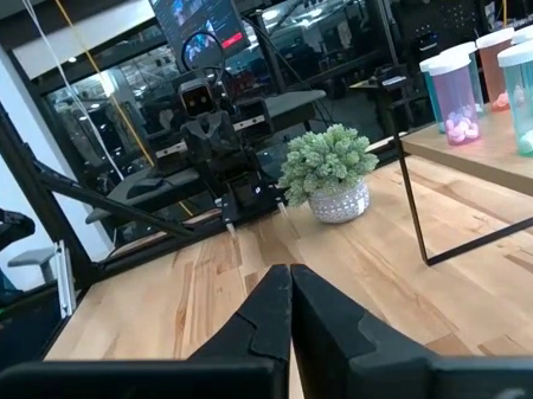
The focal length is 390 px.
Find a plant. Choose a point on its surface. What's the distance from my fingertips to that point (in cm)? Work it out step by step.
Where the fingertips would meet: pixel (295, 279), depth ≈ 10.9 cm
Plant: pixel (327, 163), depth ≈ 54.1 cm
Ahead = object depth - fingertip depth = 54.1 - 10.9 = 43.2 cm
Right of the fingertips ≈ 8.7 cm
Down from the fingertips ≈ -8.8 cm
Total distance = √(ahead² + right² + down²) = √(43.2² + 8.7² + (-8.8)²) = 44.9 cm
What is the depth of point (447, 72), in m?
0.272
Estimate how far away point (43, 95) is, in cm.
335.1
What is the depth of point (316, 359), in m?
0.077
